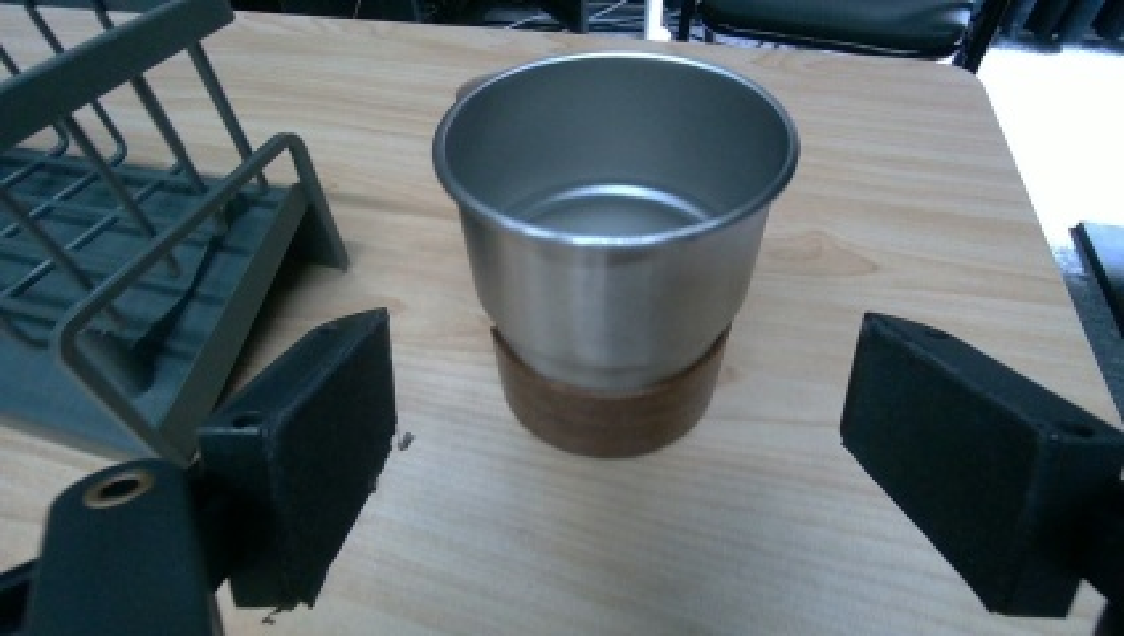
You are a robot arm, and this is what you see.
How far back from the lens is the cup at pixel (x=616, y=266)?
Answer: Roughly 4.2 inches from the viewpoint.
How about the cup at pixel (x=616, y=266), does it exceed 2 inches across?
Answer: Yes.
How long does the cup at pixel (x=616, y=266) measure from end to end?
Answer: Around 4.1 inches long.
